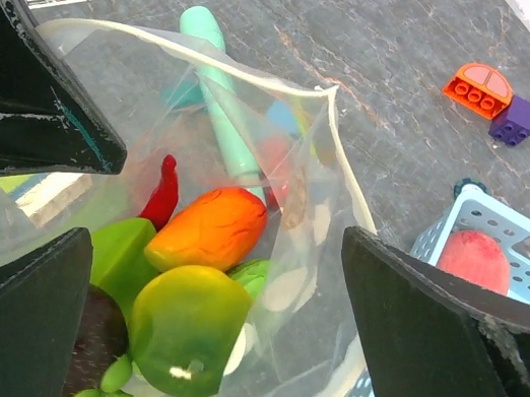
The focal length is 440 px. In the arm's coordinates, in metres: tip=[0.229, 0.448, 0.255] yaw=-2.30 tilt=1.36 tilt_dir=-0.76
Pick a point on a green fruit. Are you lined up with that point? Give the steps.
Green fruit: at (189, 327)
Going straight down, the gripper lands at: (194, 301)
Offset right in the picture ≈ -0.002 m
Offset up in the picture ≈ -0.014 m
Picture right, in the arm's axes = (cos(yaw), sin(yaw)) = (cos(-2.30), sin(-2.30)) = (-0.666, -0.746)
Picture up, in the arm's axes = (-sin(yaw), cos(yaw)) = (0.746, -0.666)
Move = offset right × picture right + offset up × picture up = -0.002 × (-0.666, -0.746) + (-0.014) × (0.746, -0.666) = (-0.009, 0.011) m
Goal = tip + move = (0.229, 0.448) + (-0.009, 0.011) = (0.220, 0.459) m
Length of the move = √((-0.009)² + 0.011²) = 0.014 m
Lined up (within 0.02 m)? 0.014 < 0.02, so yes
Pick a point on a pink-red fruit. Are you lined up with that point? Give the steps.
Pink-red fruit: at (471, 261)
Going straight down, the gripper lands at: (194, 301)
Offset right in the picture ≈ 0.222 m
Offset up in the picture ≈ 0.049 m
Picture right, in the arm's axes = (cos(yaw), sin(yaw)) = (cos(-2.30), sin(-2.30)) = (-0.666, -0.746)
Picture up, in the arm's axes = (-sin(yaw), cos(yaw)) = (0.746, -0.666)
Move = offset right × picture right + offset up × picture up = 0.222 × (-0.666, -0.746) + 0.049 × (0.746, -0.666) = (-0.111, -0.198) m
Goal = tip + move = (0.229, 0.448) + (-0.111, -0.198) = (0.118, 0.250) m
Length of the move = √((-0.111)² + (-0.198)²) = 0.227 m
Lined up (within 0.02 m)? 0.227 ≥ 0.02, so no
